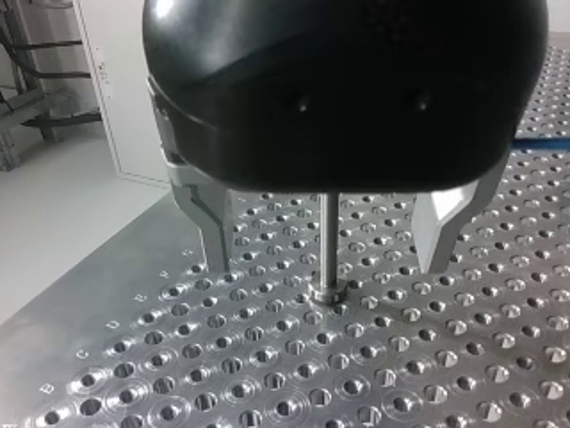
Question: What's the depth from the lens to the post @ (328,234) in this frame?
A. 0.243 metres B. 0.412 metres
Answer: A

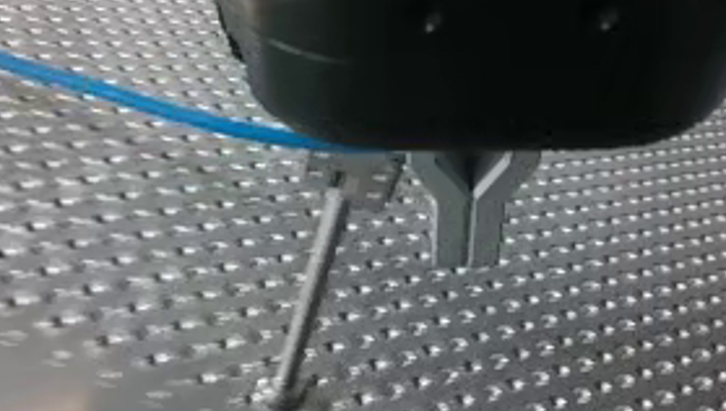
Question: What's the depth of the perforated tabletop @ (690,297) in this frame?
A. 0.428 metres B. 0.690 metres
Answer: A

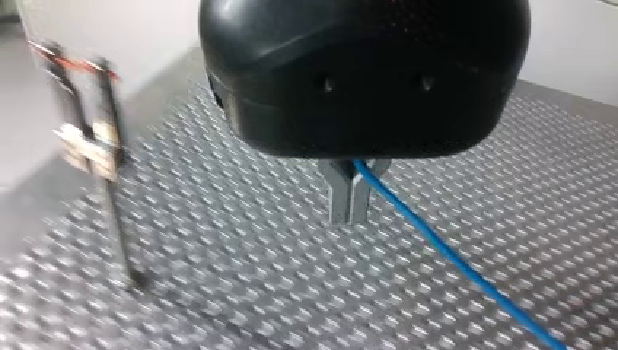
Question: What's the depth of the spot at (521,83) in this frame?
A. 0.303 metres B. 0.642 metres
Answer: B

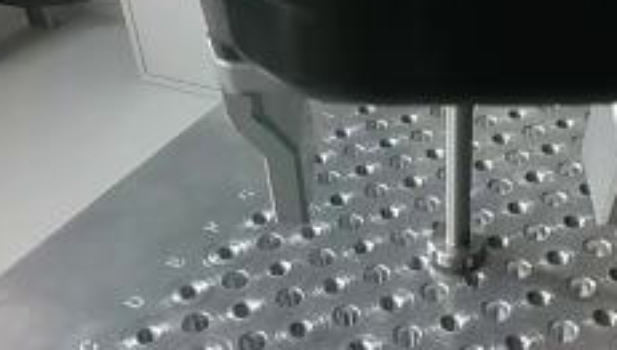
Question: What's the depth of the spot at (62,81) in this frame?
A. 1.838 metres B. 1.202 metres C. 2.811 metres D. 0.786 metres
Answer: A

